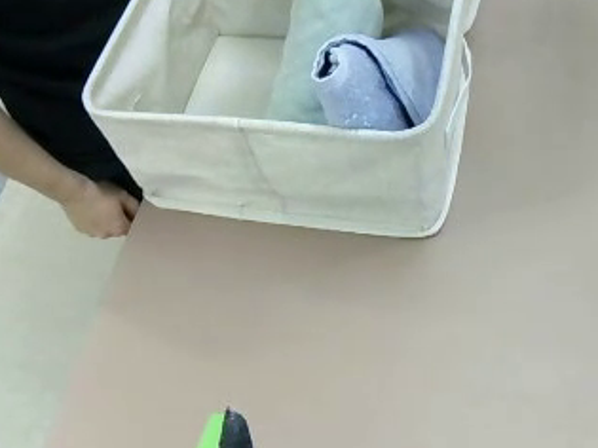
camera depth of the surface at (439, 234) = 562 mm
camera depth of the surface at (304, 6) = 523 mm
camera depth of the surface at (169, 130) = 513 mm
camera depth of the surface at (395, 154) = 466 mm
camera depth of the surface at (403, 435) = 491 mm
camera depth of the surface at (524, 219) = 553 mm
